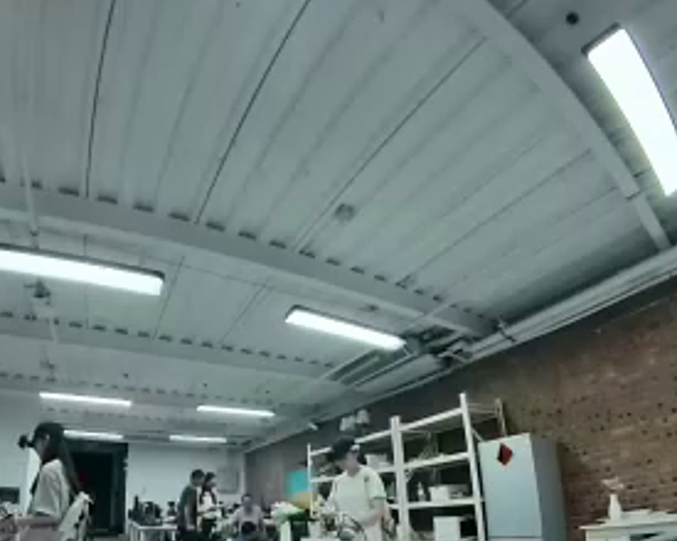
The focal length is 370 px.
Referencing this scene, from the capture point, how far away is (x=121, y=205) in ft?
7.507

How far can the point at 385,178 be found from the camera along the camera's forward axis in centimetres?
243.6

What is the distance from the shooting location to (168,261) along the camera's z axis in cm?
282.3

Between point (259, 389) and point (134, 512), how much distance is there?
2557 mm

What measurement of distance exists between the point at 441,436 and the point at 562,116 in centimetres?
345.6

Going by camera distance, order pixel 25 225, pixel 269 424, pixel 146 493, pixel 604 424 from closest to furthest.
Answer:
pixel 25 225 → pixel 604 424 → pixel 146 493 → pixel 269 424

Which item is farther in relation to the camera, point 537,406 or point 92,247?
point 537,406

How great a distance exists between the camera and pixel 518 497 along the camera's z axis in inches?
101.34

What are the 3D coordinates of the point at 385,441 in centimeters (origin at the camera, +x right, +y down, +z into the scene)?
(62.6, 211.8, 436.6)

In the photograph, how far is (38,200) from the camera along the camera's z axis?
1987 millimetres

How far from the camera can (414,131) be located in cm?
216.2

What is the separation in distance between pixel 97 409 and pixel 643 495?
20.902 ft

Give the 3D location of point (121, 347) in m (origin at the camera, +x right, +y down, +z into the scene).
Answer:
(-2.300, 0.718, 3.563)

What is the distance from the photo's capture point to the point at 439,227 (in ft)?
9.356

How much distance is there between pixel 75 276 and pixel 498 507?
12.343 feet

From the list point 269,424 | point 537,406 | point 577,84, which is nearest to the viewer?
point 577,84

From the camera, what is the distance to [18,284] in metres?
2.692

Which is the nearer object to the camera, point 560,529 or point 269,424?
point 560,529

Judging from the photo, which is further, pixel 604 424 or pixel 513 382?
pixel 513 382

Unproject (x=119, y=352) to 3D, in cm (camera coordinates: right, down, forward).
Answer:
(-254.2, 83.9, 387.1)

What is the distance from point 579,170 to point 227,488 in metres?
5.823

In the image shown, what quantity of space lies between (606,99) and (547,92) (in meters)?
0.490

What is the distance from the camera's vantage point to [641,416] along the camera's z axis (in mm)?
2548
